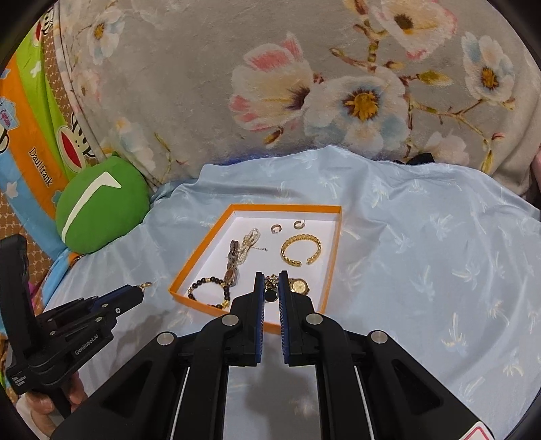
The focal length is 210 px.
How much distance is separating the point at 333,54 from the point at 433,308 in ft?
1.32

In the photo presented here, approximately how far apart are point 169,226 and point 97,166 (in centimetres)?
40.3

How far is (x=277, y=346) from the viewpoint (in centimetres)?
20.3

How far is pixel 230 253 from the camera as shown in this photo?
316 millimetres

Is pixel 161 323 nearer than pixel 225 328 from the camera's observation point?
No

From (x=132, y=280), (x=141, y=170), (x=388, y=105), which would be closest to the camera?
(x=388, y=105)

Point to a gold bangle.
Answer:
(300, 249)

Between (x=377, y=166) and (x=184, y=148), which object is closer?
(x=377, y=166)

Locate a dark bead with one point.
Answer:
(271, 295)

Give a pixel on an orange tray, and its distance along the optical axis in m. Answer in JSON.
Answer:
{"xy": [332, 251], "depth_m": 0.286}

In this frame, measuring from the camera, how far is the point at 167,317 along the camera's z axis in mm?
256

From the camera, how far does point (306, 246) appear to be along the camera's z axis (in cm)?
30.7

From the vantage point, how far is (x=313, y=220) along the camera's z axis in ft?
1.13

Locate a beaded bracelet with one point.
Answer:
[208,290]

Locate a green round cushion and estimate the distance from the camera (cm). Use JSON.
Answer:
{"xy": [101, 205], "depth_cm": 44.7}

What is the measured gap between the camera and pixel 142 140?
0.45 meters

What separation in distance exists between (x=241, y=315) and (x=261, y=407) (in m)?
0.15

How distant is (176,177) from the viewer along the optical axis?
547 millimetres

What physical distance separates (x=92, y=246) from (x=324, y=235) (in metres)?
0.61

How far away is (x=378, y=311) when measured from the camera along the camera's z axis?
0.670 ft

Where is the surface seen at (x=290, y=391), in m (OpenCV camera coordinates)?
(0.019, 0.161, 0.160)

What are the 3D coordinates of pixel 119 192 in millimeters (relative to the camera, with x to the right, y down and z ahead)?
(-438, -101, 481)
